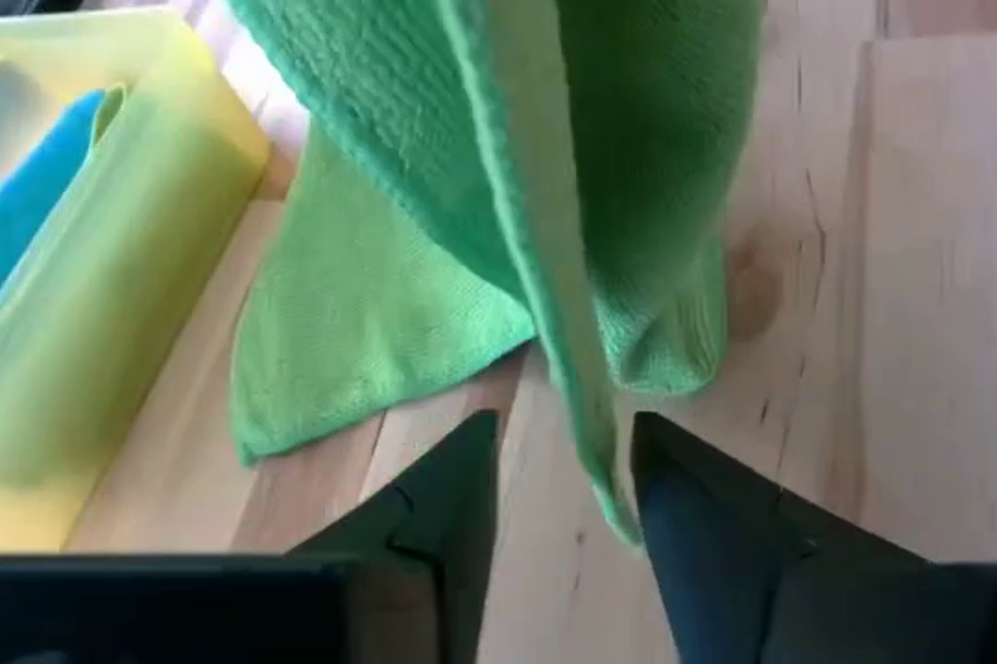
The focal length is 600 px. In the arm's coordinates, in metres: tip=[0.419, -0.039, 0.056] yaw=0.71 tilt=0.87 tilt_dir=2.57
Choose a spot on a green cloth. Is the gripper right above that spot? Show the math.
Green cloth: at (506, 196)
Spot straight below the gripper: (633, 504)
Error right in the picture ≈ 0.005 m (measured parallel to the ground, though from here the point appears left of the landing spot)
Error up in the picture ≈ 0.014 m
Picture right, in the arm's axes = (cos(yaw), sin(yaw)) = (cos(0.71), sin(0.71)) = (0.758, 0.652)
Picture up, in the arm's axes = (-sin(yaw), cos(yaw)) = (-0.652, 0.758)
Move = error right * picture right + error up * picture up = 0.005 * (0.758, 0.652) + 0.014 * (-0.652, 0.758) = (-0.005, 0.014) m
Target = tip + move = (0.419, -0.039) + (-0.005, 0.014) = (0.414, -0.025) m
Distance to move = sqrt((-0.005)^2 + 0.014^2) = 0.015 m
Lined up (within 0.02 m)? 0.015 < 0.02, so yes
